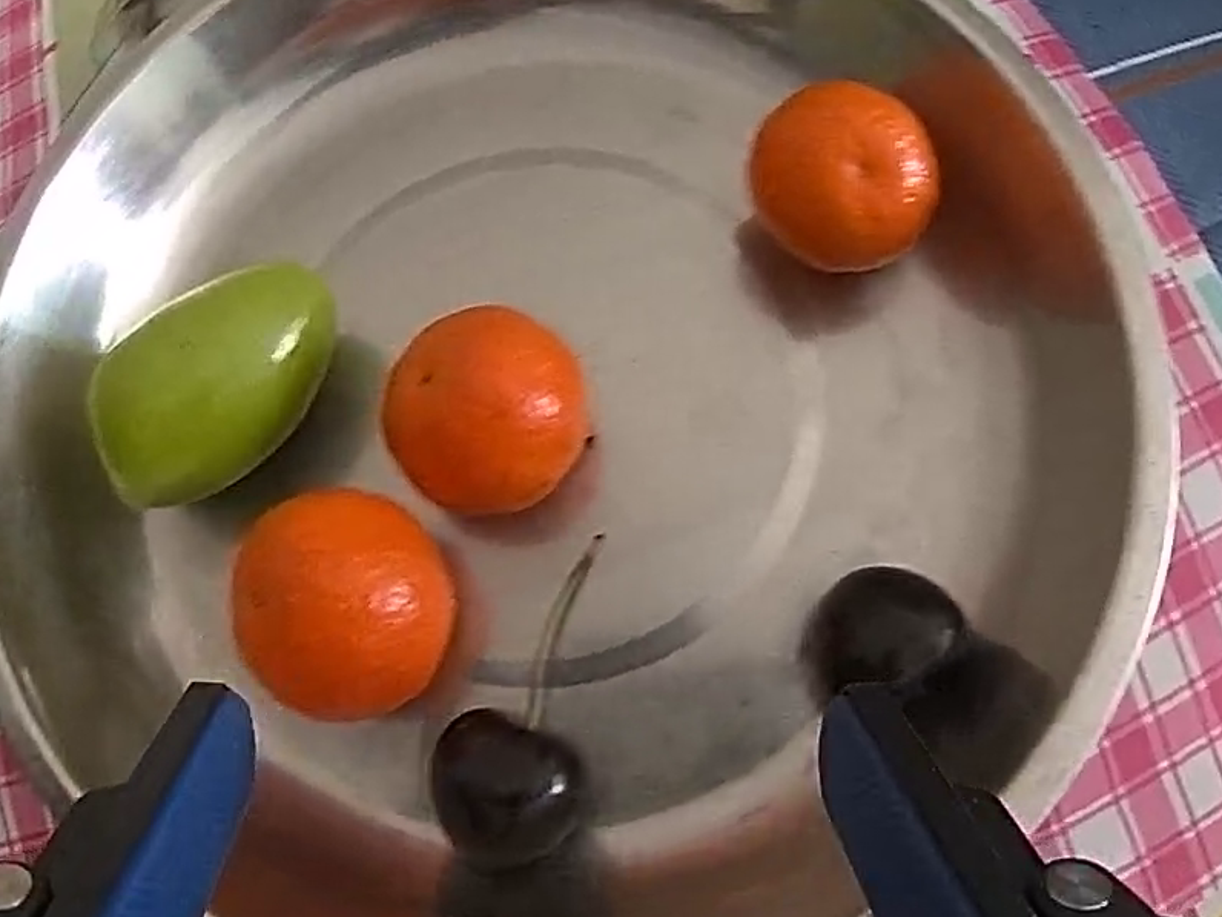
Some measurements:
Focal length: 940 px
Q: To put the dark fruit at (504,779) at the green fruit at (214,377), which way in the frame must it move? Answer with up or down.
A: up
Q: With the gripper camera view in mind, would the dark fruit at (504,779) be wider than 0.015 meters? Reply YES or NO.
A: YES
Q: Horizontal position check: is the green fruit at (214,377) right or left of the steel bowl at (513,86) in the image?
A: left
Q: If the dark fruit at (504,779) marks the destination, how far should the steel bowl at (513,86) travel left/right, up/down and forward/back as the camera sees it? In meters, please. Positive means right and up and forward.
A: (+0.000, -0.137, -0.057)
